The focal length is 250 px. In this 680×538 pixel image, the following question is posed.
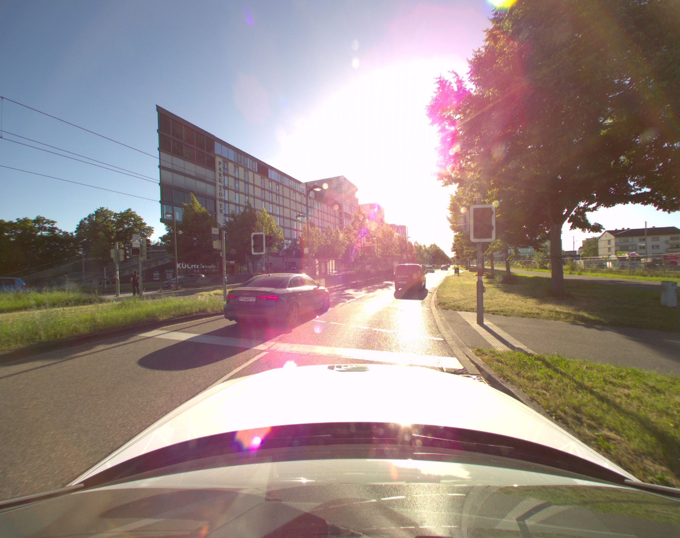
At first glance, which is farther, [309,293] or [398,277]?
[398,277]

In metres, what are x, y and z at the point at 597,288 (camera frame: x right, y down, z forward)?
(14.52, 1.20, 14.63)

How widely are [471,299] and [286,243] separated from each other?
26.5m

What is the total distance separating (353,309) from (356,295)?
479cm

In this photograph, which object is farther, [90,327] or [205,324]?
[205,324]

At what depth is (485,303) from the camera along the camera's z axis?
32.1 feet

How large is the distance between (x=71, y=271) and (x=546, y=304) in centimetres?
5537

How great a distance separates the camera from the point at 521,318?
7.45 m

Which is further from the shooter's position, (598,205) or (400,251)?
(400,251)

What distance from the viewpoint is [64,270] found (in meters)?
37.3

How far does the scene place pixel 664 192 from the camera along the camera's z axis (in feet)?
23.3

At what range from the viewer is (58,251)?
2074 inches

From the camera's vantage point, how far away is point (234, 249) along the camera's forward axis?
40081 mm

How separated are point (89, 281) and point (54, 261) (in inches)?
1096

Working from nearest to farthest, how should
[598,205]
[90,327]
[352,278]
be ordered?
[90,327] < [598,205] < [352,278]

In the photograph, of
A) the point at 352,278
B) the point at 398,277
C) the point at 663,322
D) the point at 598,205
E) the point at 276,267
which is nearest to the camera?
the point at 663,322

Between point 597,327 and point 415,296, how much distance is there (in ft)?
25.2

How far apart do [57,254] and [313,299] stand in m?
72.8

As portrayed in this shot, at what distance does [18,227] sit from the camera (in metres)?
45.5

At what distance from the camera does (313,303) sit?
8.25m

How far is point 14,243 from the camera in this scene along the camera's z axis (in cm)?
4543

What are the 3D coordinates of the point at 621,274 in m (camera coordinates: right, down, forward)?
(26.14, 0.64, 24.06)

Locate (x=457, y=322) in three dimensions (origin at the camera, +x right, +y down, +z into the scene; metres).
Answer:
(3.18, 1.52, 7.17)
